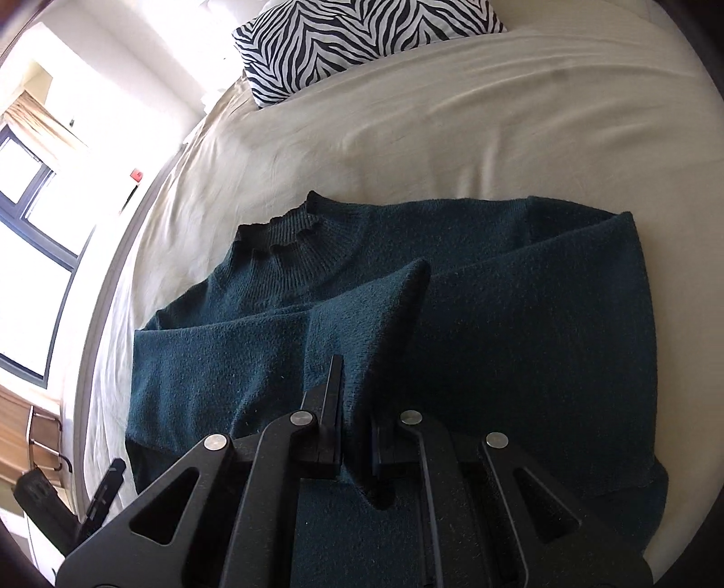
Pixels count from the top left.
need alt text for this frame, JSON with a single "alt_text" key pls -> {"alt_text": "A robot gripper holding a fold of a dark teal sweater laid on a bed with a cream sheet, with a zebra-striped pillow behind it"}
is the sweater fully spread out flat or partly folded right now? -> partly folded
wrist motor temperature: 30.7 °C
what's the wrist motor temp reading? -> 30.7 °C
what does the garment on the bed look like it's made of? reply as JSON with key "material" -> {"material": "knit fabric"}
Which object, the sweater seen at (521, 339) or the spot at pixel (200, 258), has more distance to the camera? -> spot at pixel (200, 258)
